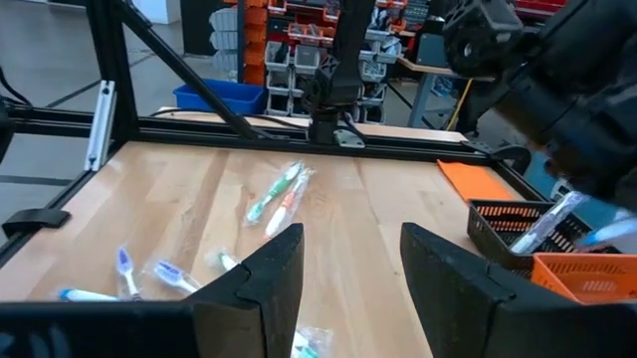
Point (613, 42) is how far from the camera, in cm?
23.3cm

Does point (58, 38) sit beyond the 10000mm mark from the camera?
no

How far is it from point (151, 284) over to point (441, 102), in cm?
298.2cm

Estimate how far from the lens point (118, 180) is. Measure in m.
0.472m

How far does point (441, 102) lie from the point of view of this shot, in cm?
290.0cm

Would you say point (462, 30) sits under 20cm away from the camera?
no

